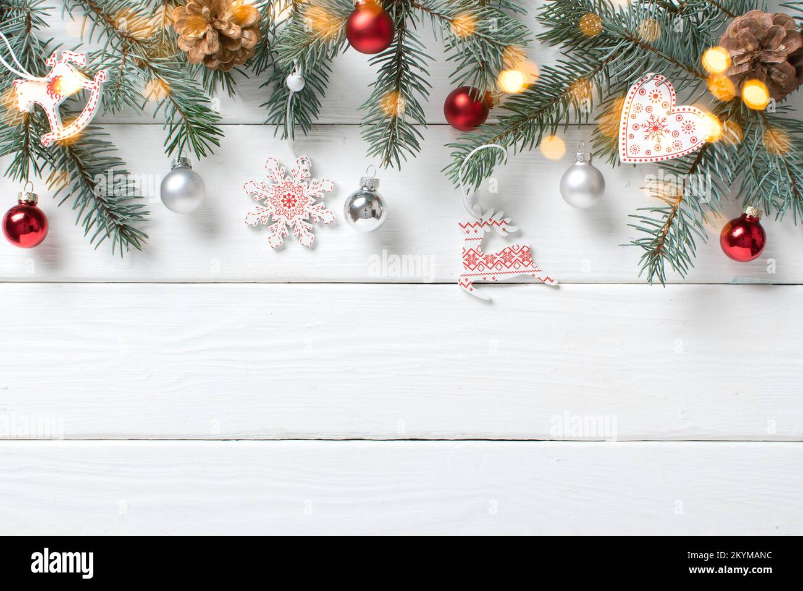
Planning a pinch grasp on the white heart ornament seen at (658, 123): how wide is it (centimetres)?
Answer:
Around 5.7 cm
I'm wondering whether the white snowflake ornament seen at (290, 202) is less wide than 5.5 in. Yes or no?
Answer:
Yes
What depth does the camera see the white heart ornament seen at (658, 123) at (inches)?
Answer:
Around 20.6 in
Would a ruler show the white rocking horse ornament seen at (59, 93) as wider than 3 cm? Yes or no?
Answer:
Yes
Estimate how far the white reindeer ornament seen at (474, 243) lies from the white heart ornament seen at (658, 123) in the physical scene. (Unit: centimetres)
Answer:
Around 14.2 cm
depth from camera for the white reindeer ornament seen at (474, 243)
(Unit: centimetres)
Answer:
Around 55.7 cm
